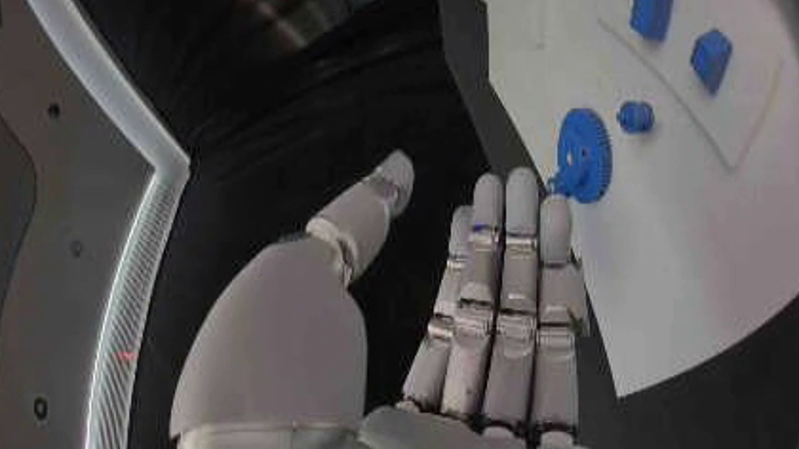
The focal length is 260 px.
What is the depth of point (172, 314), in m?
1.03
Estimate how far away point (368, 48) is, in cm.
106.6
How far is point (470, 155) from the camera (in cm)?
82.3
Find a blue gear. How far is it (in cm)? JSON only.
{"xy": [581, 153], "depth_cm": 14.9}
